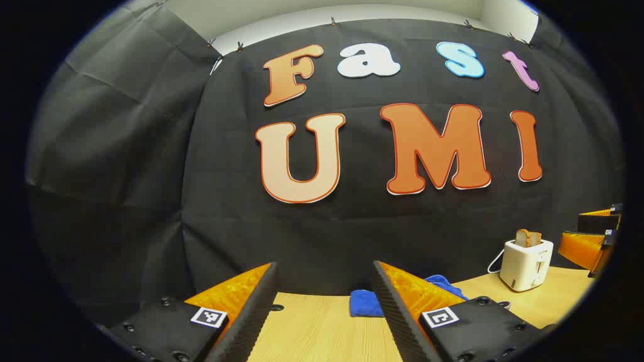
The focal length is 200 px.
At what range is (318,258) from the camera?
1.944 feet

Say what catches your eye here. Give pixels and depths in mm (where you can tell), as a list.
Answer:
- white toaster (525,262)
- table (308,334)
- blue cloth (367,301): 477 mm

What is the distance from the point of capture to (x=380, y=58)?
613mm

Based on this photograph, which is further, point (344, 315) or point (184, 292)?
point (184, 292)

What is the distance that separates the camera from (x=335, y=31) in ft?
2.258

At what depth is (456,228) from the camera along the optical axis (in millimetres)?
509

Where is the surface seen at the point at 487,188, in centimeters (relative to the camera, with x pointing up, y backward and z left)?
(-2.9, -48.9, -53.8)

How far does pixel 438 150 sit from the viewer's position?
20.55 inches

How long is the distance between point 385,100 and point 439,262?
2.065ft

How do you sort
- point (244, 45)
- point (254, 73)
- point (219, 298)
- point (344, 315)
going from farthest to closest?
point (244, 45)
point (254, 73)
point (344, 315)
point (219, 298)

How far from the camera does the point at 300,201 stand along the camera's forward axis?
60.8cm

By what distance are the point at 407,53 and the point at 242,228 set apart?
0.985 meters

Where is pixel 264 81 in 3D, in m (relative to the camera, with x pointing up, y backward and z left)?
(0.456, -0.700, 0.232)

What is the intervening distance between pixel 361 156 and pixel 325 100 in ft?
0.844

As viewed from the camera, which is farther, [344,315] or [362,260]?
[362,260]

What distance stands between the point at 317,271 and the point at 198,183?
554 millimetres

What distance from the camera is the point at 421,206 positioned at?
537 mm

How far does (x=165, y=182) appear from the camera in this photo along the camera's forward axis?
0.555 meters
